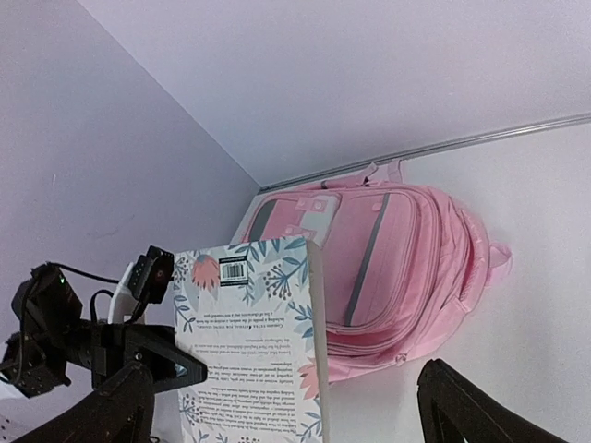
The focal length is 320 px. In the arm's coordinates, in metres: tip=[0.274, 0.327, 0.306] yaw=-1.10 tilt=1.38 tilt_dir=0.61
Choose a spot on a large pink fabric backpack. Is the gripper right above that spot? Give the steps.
Large pink fabric backpack: pixel (411, 260)
Going straight down, the gripper lands at: (463, 441)
Gap right in the image ≈ 0.013 m (measured in the arm's xy plane; from this camera angle, the point appears left of the landing spot)
Gap up in the image ≈ 0.217 m
Image right, in the arm's axes = (cos(yaw), sin(yaw)) = (cos(-1.10), sin(-1.10)) = (0.454, -0.891)
Image up, in the arm's axes = (-sin(yaw), cos(yaw)) = (0.891, 0.454)
Move = gap right × image right + gap up × image up = 0.013 × (0.454, -0.891) + 0.217 × (0.891, 0.454) = (0.199, 0.087) m
Target = tip + move = (0.274, 0.327) + (0.199, 0.087) = (0.473, 0.414) m
Distance to move = √(0.199² + 0.087²) = 0.217 m
Lined up (within 0.02 m)? 0.217 ≥ 0.02, so no
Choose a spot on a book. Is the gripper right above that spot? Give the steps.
Book: pixel (249, 299)
Going straight down, the gripper lands at: (463, 441)
Gap right in the image ≈ -0.088 m
Gap up in the image ≈ 0.109 m
Image right, in the arm's axes = (cos(yaw), sin(yaw)) = (cos(-1.10), sin(-1.10)) = (0.454, -0.891)
Image up, in the arm's axes = (-sin(yaw), cos(yaw)) = (0.891, 0.454)
Move = gap right × image right + gap up × image up = -0.088 × (0.454, -0.891) + 0.109 × (0.891, 0.454) = (0.057, 0.128) m
Target = tip + move = (0.274, 0.327) + (0.057, 0.128) = (0.331, 0.455) m
Distance to move = √(0.057² + 0.128²) = 0.140 m
Lined up (within 0.02 m)? 0.140 ≥ 0.02, so no
